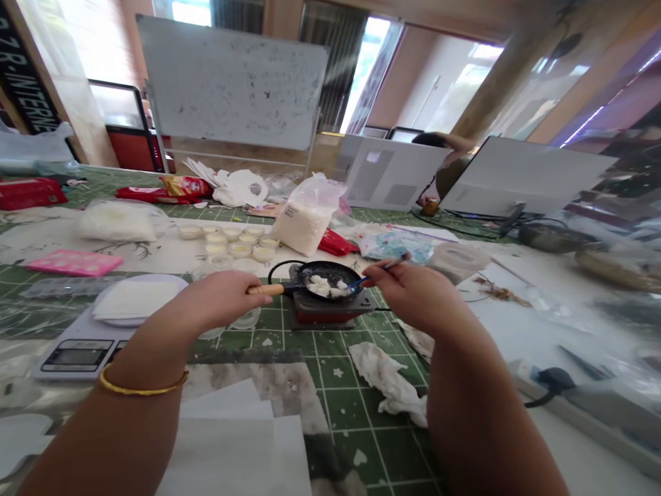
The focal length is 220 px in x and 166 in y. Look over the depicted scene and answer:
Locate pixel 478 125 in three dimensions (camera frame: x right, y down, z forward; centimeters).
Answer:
(124.5, -139.7, 220.0)

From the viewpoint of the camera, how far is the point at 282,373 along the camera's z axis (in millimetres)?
288

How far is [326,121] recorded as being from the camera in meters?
2.295

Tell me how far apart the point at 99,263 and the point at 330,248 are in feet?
1.650

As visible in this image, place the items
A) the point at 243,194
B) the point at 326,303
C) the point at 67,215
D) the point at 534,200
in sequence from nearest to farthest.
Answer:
1. the point at 326,303
2. the point at 67,215
3. the point at 243,194
4. the point at 534,200

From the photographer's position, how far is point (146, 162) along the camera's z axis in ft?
7.371

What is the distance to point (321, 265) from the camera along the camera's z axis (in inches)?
15.07

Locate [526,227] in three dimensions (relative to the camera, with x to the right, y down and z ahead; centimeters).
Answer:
(75.7, -10.6, 103.3)

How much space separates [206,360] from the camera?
0.896 feet

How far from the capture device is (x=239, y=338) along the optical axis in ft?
1.049

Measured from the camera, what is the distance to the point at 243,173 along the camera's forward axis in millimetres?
897

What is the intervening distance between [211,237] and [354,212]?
2.048ft

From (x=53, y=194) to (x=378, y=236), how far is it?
3.069 feet

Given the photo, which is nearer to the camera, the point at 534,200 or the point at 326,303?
the point at 326,303

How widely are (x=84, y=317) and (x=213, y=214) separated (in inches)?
19.87

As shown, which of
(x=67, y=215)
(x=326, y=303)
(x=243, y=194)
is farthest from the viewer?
(x=243, y=194)

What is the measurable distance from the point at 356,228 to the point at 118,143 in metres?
3.192

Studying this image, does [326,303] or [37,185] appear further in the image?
[37,185]

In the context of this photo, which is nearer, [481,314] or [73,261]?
[73,261]

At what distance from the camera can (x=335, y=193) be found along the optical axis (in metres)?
0.518

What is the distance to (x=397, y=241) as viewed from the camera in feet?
1.964

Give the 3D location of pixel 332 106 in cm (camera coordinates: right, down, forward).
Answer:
(0.4, -174.2, 212.9)

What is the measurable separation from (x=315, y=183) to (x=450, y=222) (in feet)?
2.750
